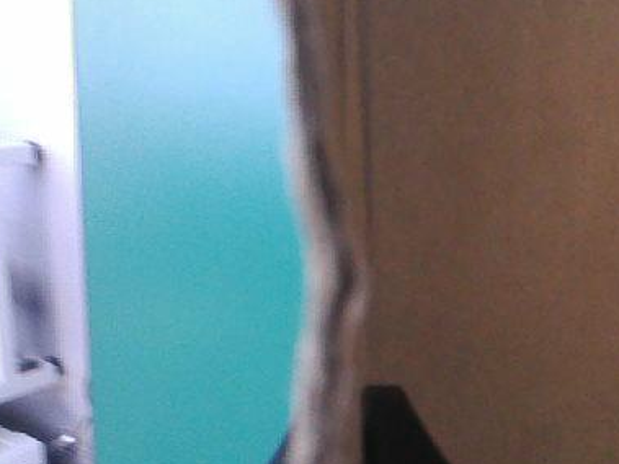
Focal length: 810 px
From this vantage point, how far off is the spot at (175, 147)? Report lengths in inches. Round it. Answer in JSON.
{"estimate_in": 19}
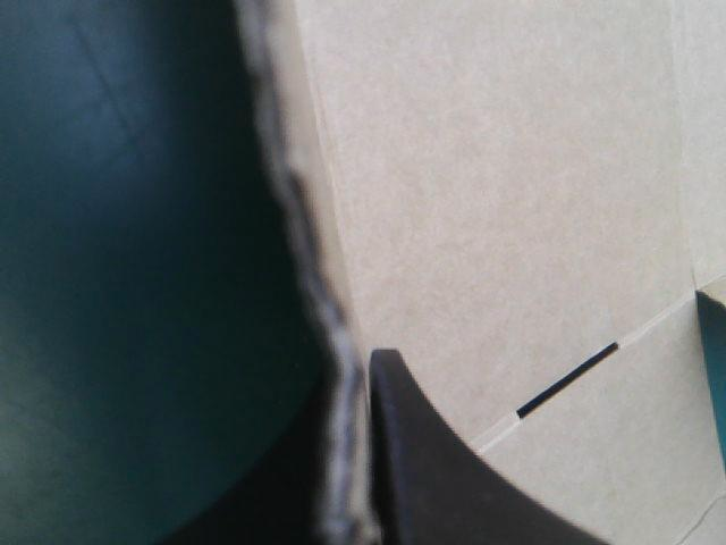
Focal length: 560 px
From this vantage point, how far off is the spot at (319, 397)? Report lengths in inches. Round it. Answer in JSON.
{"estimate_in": 4}
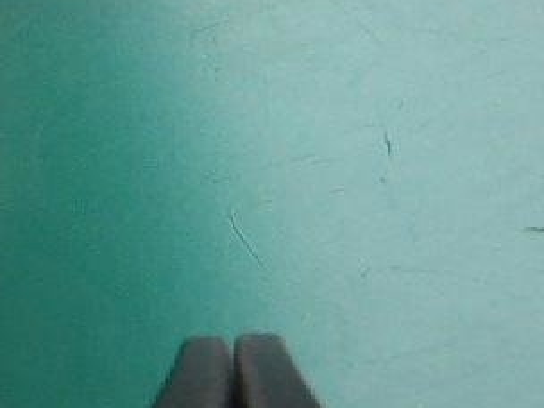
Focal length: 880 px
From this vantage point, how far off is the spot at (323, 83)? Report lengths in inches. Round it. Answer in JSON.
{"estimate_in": 11}
